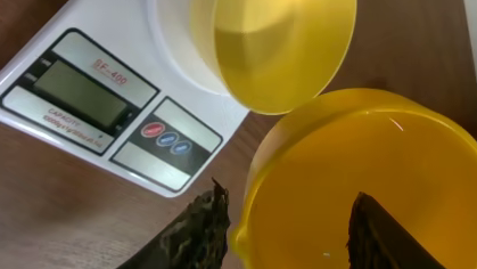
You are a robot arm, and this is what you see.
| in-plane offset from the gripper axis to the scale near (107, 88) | 4.4 in left and 1.2 in down |
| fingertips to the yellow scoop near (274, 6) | 7.7 in |
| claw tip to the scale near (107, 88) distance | 6.7 in |
